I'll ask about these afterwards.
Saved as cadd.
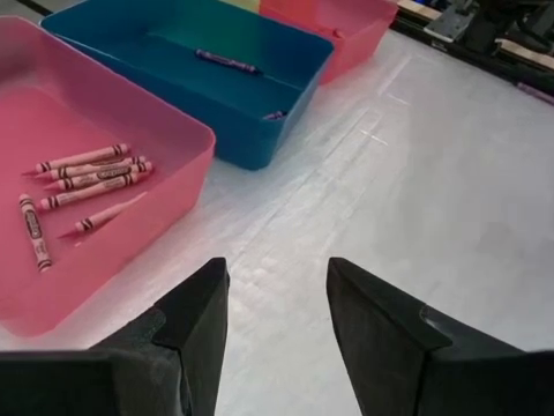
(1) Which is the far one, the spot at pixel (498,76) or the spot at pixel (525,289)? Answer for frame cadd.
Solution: the spot at pixel (498,76)
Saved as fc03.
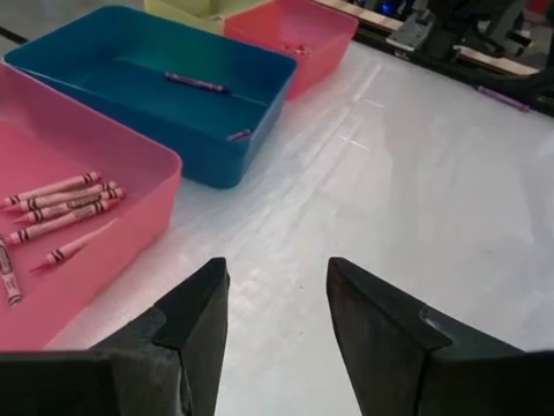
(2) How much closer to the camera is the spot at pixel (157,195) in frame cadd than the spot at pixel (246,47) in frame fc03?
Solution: 21.7 cm
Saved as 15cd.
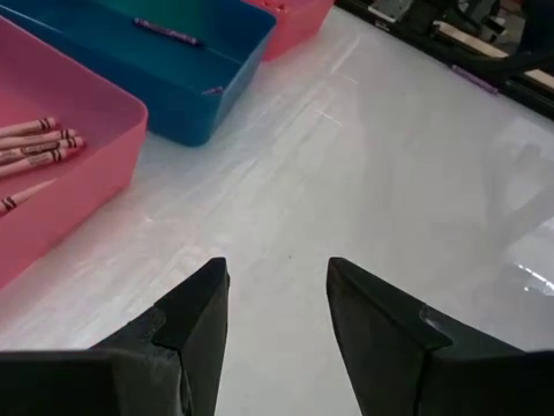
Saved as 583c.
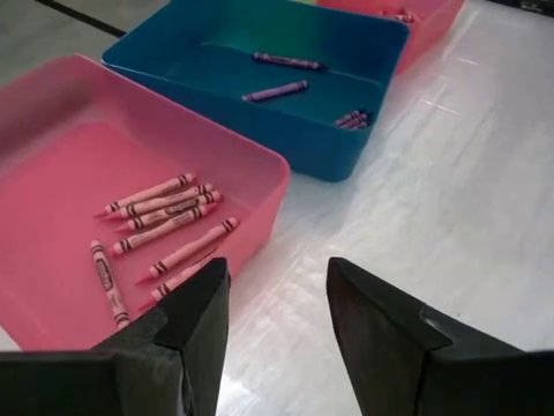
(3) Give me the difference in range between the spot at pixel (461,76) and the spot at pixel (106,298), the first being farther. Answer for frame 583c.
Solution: about 22.6 cm
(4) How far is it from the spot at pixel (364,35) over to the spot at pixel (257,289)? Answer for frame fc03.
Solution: about 60.4 cm
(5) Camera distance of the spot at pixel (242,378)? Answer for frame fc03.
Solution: about 24.8 cm
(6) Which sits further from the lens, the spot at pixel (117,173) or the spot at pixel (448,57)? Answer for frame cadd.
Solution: the spot at pixel (448,57)
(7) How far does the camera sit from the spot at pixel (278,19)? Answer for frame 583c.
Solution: about 44.5 cm
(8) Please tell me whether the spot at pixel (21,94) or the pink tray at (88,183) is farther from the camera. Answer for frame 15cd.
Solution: the spot at pixel (21,94)
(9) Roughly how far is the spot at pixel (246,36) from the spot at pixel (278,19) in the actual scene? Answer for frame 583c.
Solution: about 5.4 cm
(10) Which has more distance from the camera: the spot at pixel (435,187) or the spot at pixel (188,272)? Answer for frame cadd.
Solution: the spot at pixel (435,187)
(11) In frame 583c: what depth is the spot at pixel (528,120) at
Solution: about 42.8 cm
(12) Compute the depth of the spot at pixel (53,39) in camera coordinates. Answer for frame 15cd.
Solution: about 29.8 cm
